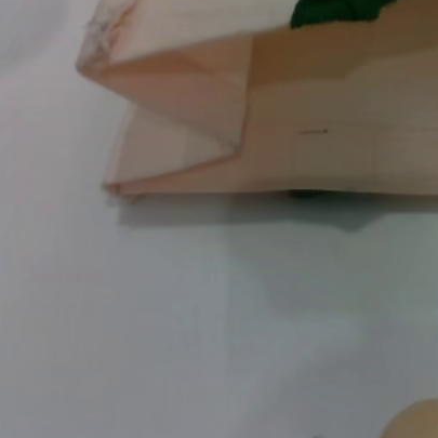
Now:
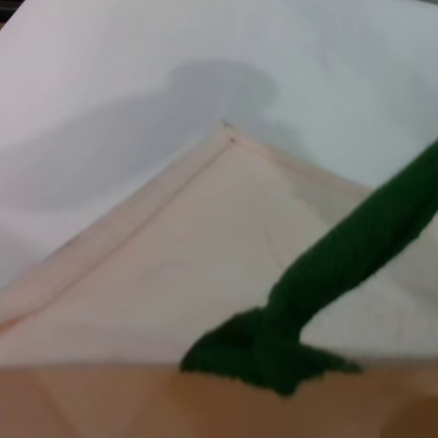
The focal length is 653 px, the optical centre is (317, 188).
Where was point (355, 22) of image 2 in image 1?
out of view
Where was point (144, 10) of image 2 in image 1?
out of view
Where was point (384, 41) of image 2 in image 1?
out of view
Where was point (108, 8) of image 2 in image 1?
out of view
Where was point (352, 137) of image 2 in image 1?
out of view
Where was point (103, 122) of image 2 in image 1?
out of view
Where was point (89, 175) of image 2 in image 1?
out of view
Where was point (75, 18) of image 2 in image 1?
out of view
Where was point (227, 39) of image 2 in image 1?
out of view
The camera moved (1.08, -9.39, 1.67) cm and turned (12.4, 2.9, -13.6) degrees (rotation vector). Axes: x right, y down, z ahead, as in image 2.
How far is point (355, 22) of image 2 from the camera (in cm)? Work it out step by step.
In image 1: out of view, so can't triangulate
Estimated depth ≈ 45.7 cm
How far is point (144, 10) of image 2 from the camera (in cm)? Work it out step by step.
In image 1: out of view, so can't triangulate
Estimated depth ≈ 44.4 cm
